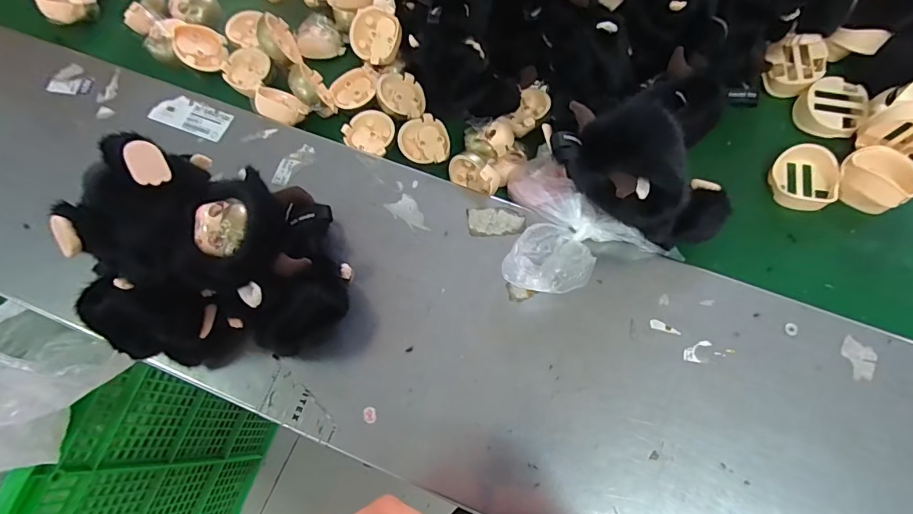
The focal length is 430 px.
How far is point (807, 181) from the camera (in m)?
0.379
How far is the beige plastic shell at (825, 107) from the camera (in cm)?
40.3
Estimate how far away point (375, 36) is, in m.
0.415
